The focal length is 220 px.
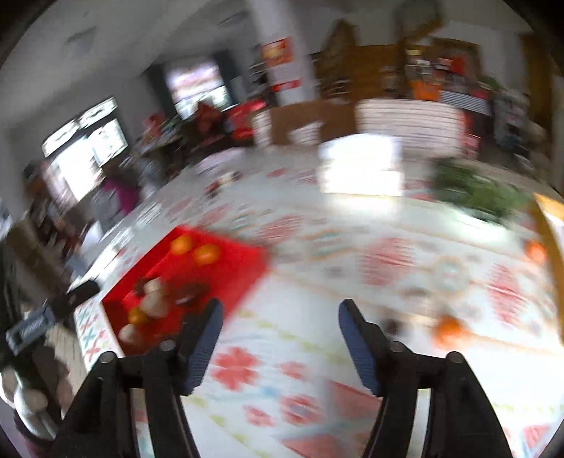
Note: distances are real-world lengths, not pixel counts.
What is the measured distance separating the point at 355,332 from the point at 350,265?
200mm

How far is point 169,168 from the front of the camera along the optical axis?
3.848 m

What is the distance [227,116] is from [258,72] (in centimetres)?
329.1

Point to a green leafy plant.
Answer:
(478, 194)

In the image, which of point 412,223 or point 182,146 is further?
point 182,146

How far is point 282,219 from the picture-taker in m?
0.399

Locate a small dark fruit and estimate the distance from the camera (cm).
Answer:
(393,325), 19.5 cm

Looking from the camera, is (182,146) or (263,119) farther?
(182,146)

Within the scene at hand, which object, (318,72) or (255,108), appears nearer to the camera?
(255,108)

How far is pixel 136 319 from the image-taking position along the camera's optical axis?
254 millimetres

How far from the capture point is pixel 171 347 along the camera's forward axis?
6.8 cm

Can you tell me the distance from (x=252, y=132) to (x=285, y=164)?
239.5 cm

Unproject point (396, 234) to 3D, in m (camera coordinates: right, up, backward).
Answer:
(0.169, -0.006, -0.297)

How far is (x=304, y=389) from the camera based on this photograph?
0.548 feet

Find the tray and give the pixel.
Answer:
[248,262]

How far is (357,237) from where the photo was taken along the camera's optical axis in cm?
31.4

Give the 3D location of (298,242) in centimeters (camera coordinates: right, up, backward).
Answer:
(2.5, -2.0, -33.9)

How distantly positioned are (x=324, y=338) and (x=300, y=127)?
895 millimetres

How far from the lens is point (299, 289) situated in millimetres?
268

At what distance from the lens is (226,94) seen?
5.336 m
